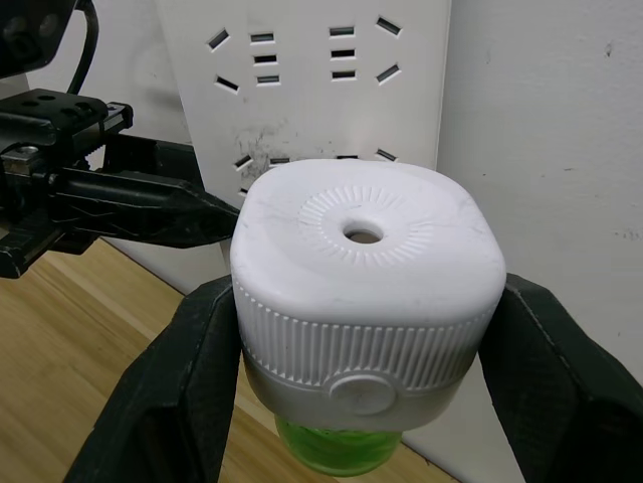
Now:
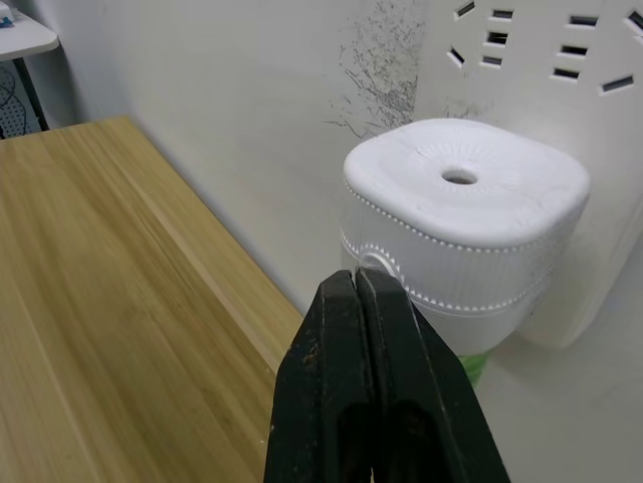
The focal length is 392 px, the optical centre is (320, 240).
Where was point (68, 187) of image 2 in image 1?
out of view
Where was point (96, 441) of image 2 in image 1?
out of view
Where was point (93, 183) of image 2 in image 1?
out of view
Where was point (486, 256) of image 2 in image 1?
moved
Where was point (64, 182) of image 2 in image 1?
out of view
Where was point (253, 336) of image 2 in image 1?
hidden
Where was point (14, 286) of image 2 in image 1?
out of view
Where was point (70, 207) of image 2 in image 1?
out of view
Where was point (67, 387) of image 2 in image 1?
out of view
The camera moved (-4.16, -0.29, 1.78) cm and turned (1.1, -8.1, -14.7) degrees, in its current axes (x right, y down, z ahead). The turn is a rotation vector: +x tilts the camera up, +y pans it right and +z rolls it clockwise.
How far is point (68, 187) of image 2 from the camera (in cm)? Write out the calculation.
Match in image 1: out of view, so can't triangulate
Depth ≈ 48.6 cm
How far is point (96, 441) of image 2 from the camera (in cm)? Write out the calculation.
Match in image 1: out of view, so can't triangulate
Depth ≈ 29.8 cm
